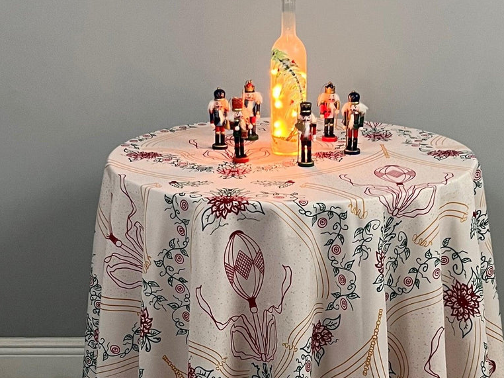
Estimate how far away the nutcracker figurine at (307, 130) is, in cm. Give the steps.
Opposite edges: (305, 101), (305, 167)
Actual size ≈ 12.2 cm
Apparent size = 167 − 101 = 66 px
Focal length ≈ 800 px
Depth = focal length × actual size ÷ apparent size = 800 × 12.2 ÷ 66 = 147.9 cm
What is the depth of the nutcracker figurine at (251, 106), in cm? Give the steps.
Opposite edges: (251, 80), (255, 140)
Actual size ≈ 11.9 cm
Apparent size = √((255 − 251)² + (140 − 80)²) = 60 px
Depth = focal length × actual size ÷ apparent size = 800 × 11.9 ÷ 60 = 158.7 cm
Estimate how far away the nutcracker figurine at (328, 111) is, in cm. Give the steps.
Opposite edges: (328, 82), (328, 141)
Actual size ≈ 11.9 cm
Apparent size = 141 − 82 = 59 px
Depth = focal length × actual size ÷ apparent size = 800 × 11.9 ÷ 59 = 161.4 cm
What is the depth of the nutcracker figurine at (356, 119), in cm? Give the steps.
Opposite edges: (357, 92), (346, 154)
Actual size ≈ 12.3 cm
Apparent size = √((357 − 346)² + (154 − 92)²) = 63 px
Depth = focal length × actual size ÷ apparent size = 800 × 12.3 ÷ 63 = 156.2 cm
